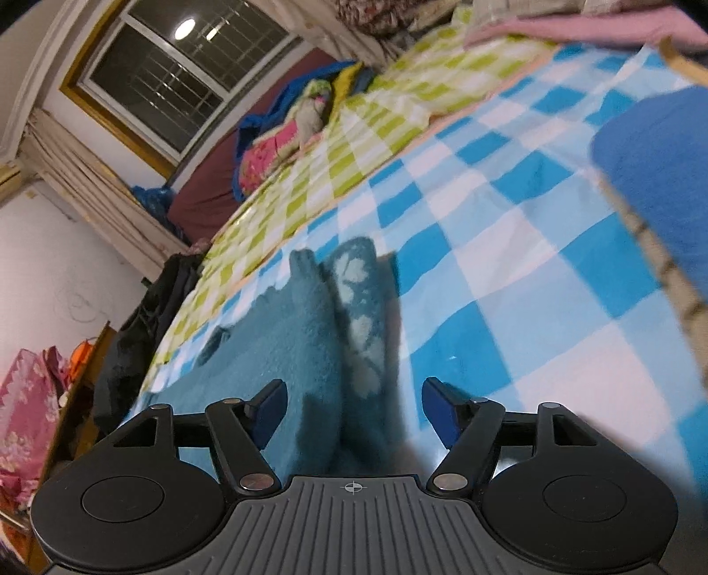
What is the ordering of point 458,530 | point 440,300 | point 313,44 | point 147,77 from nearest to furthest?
point 458,530 → point 440,300 → point 313,44 → point 147,77

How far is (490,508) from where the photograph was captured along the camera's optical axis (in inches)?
1.87

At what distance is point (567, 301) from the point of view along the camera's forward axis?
139 mm

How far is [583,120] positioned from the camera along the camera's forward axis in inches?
7.95

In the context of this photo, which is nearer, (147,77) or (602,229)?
(602,229)

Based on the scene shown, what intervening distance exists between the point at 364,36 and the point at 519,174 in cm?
179.0

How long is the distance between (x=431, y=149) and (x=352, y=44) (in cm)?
164.7

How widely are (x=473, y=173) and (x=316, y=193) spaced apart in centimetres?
34.1

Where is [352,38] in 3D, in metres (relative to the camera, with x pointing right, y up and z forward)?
(-0.013, 1.487, 1.393)

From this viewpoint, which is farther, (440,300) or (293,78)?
(293,78)

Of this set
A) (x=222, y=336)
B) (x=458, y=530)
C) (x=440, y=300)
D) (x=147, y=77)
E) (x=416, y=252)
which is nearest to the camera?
(x=458, y=530)

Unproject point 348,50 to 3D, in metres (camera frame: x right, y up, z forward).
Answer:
(-0.036, 1.439, 1.458)

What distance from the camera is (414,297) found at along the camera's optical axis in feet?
0.753

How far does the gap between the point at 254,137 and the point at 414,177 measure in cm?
164.6

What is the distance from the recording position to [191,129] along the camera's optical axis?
196.3 cm

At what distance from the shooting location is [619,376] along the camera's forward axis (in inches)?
4.06

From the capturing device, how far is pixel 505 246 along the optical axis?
18.9 cm

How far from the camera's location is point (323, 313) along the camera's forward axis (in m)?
0.214

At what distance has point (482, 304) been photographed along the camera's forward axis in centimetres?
17.5

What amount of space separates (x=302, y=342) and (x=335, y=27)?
1937 millimetres

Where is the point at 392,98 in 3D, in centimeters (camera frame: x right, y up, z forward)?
(7.7, 43.1, 58.9)

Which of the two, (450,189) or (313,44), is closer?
(450,189)

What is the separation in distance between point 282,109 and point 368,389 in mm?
1811
